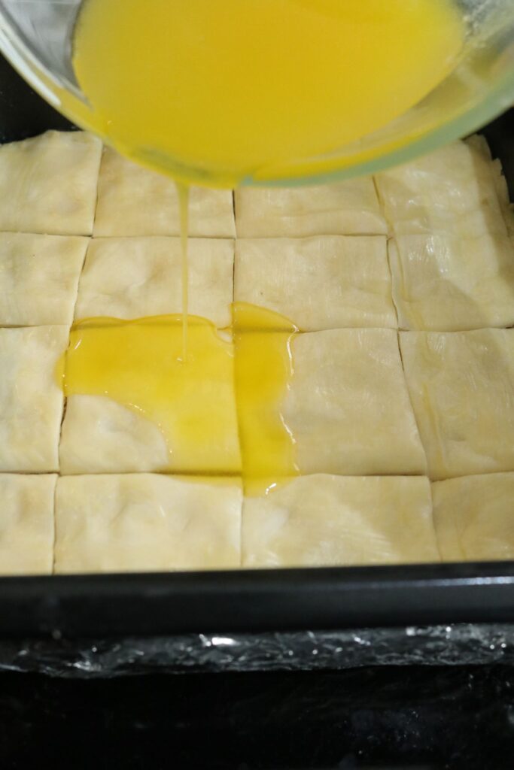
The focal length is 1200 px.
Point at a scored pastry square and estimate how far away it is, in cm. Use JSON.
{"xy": [341, 522], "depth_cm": 44.0}
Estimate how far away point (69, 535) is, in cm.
43.5
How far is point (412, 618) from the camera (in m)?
0.360
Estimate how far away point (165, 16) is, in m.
0.409
